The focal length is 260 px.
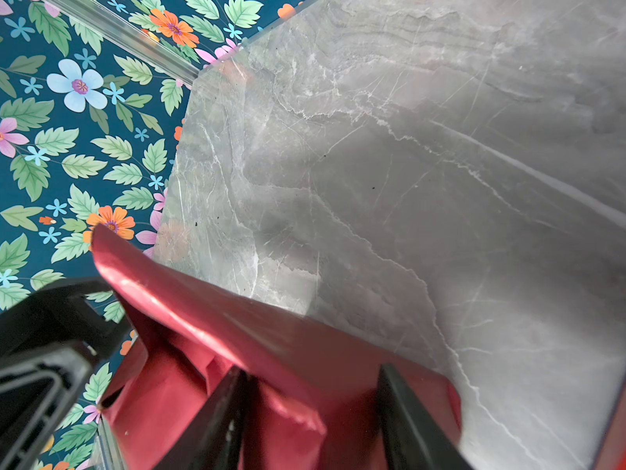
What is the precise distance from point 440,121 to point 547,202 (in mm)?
85

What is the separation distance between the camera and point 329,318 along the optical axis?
231mm

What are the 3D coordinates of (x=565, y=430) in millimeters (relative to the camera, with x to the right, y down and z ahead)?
(122, 89, 130)

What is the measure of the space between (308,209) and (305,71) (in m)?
0.167

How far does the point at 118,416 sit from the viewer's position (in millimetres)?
129

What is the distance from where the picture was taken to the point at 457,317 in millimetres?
167

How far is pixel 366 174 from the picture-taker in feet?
0.753

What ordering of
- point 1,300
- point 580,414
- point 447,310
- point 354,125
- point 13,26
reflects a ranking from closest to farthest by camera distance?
point 580,414 < point 447,310 < point 354,125 < point 13,26 < point 1,300

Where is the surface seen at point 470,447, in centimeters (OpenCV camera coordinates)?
(9.0, 11.3, 15.3)

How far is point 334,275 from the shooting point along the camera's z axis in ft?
0.771

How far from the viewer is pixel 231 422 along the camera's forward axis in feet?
0.240

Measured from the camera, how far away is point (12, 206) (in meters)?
0.474

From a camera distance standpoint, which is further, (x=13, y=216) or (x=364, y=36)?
(x=13, y=216)

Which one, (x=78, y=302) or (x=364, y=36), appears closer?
(x=78, y=302)

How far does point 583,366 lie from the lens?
129mm

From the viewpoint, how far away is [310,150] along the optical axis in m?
0.282

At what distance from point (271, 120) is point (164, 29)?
37.2 centimetres

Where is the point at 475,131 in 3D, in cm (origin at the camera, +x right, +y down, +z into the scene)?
(11.0, -6.6, 17.7)

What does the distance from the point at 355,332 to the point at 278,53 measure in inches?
13.93

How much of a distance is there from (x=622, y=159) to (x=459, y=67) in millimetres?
110

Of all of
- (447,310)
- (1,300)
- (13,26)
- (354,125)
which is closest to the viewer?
(447,310)

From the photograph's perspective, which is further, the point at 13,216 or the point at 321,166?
the point at 13,216

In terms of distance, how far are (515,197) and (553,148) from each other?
30 millimetres
